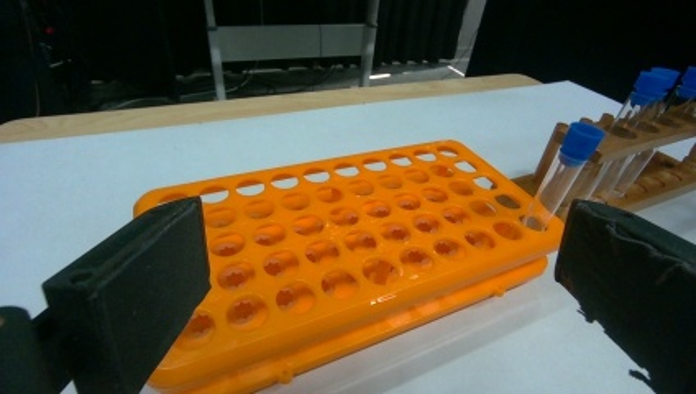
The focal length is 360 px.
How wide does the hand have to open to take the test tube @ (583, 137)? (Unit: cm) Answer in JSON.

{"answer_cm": 1.4}

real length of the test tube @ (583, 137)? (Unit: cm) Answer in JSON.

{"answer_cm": 6.9}

